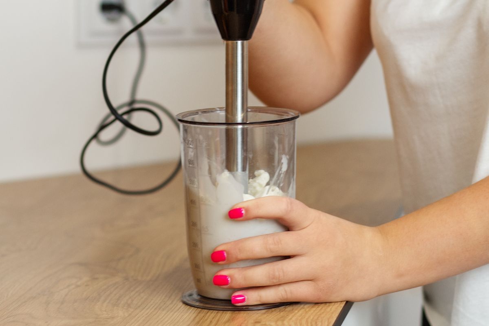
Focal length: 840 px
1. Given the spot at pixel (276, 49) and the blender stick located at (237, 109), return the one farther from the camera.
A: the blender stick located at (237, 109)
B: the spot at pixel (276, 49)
B
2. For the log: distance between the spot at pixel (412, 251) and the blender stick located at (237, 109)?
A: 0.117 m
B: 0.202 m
B
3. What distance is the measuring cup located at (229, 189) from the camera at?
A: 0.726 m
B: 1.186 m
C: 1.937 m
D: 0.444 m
A
